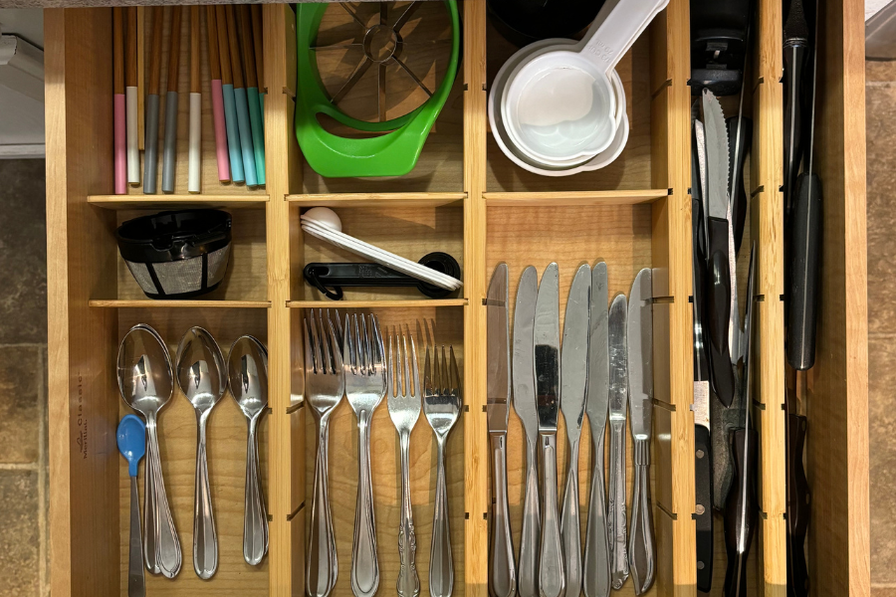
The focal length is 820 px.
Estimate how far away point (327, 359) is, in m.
0.590
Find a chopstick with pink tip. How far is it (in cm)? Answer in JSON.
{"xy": [118, 101], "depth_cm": 58.9}
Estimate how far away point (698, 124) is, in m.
0.570
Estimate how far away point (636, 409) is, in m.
0.588
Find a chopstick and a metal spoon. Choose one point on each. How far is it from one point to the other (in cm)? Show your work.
Chopstick: at (195, 107), depth ≈ 59.1 cm
Metal spoon: at (148, 401), depth ≈ 59.5 cm
Gap across the image ≈ 21.5 cm
Depth gap = 59.5 - 59.1 = 0.4 cm
Total distance = √(gap across the image² + depth gap²) = √(21.5² + 0.4²) = 21.5 cm
